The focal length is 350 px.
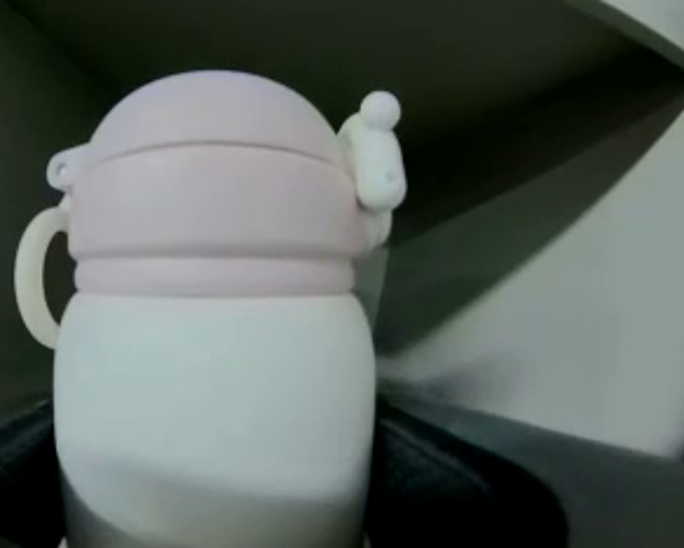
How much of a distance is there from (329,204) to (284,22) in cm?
12.2

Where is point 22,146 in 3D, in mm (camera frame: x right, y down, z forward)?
(-162, -65, 124)

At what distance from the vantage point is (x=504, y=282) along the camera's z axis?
246mm

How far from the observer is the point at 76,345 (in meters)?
0.052

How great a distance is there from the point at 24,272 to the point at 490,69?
215mm

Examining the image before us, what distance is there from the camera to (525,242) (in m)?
0.230

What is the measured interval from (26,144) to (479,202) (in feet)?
1.010

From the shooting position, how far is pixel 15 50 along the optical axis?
0.100 m

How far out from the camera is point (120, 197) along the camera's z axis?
0.050m

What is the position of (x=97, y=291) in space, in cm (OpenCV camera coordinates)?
(-4.2, 0.4, 5.2)

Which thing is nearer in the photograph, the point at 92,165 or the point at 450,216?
the point at 92,165

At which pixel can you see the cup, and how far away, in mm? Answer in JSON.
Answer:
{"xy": [211, 408], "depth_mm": 51}

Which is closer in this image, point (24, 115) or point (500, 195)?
point (24, 115)

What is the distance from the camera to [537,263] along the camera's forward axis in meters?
0.219

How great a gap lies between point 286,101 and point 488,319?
23.5 centimetres

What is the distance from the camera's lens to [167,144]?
50 millimetres

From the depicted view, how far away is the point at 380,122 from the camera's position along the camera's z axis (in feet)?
0.231
